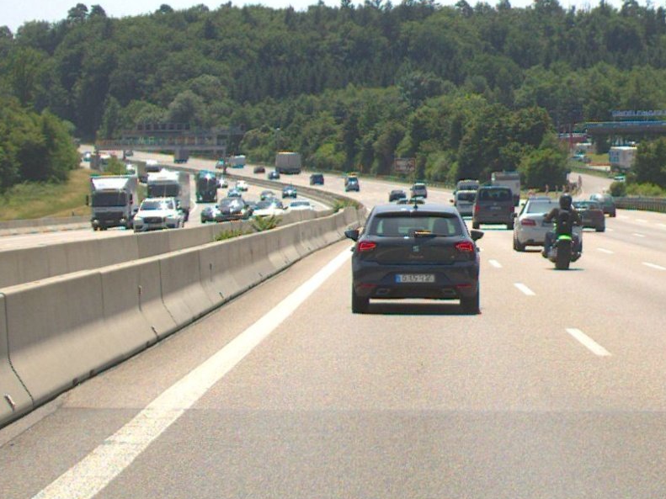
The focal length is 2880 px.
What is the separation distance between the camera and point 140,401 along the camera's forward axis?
21396 mm

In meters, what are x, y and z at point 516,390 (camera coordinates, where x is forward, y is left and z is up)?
(22.90, -1.46, -1.12)

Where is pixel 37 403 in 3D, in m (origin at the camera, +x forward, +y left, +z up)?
(19.07, 1.95, -1.01)

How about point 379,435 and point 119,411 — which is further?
point 119,411

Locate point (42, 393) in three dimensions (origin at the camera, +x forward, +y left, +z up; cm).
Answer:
(1990, 199, -98)

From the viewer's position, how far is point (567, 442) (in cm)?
1822

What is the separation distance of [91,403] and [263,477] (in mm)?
5340

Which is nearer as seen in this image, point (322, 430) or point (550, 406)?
point (322, 430)

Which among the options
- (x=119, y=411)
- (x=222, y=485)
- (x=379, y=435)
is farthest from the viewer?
(x=119, y=411)

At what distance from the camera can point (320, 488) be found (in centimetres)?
1530

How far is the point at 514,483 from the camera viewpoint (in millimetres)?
15502

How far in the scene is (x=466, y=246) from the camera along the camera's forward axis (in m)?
36.4

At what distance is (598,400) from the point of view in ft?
71.9

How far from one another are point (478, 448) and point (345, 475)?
1.93m

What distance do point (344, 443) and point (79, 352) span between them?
15.7ft

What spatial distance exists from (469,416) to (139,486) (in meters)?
5.40

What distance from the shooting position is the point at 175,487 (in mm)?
15363

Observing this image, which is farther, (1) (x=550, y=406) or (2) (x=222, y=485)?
(1) (x=550, y=406)

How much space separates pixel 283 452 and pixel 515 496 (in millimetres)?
2759

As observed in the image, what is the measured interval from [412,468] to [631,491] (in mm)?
1733

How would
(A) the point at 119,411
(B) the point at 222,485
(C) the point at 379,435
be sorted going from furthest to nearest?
(A) the point at 119,411
(C) the point at 379,435
(B) the point at 222,485

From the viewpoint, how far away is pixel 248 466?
1654 centimetres

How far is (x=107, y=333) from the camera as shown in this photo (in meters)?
24.6
